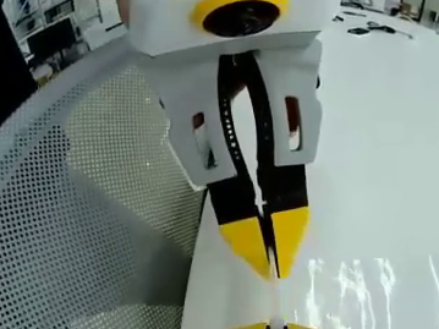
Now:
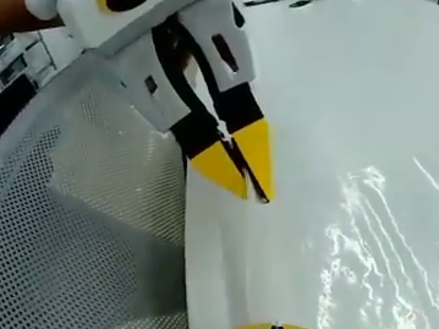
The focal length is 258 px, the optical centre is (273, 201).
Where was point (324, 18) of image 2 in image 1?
[379, 59]
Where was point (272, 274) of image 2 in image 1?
out of view
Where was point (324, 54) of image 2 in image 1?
[371, 103]
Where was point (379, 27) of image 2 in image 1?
[432, 84]
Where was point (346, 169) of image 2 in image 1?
[360, 256]
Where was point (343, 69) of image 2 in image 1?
[386, 127]
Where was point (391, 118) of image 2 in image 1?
[421, 204]
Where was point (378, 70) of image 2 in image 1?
[421, 139]
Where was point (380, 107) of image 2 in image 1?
[413, 187]
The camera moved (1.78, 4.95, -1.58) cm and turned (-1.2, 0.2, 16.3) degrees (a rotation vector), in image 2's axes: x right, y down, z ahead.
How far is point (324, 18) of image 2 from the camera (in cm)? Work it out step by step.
Same point in image 1: (379, 59)
Lens distortion: too large to triangulate
Depth by eye ≈ 55.5 cm
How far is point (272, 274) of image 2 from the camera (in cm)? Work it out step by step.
Same point in image 1: out of view, so can't triangulate
Depth by eye ≈ 17.6 cm
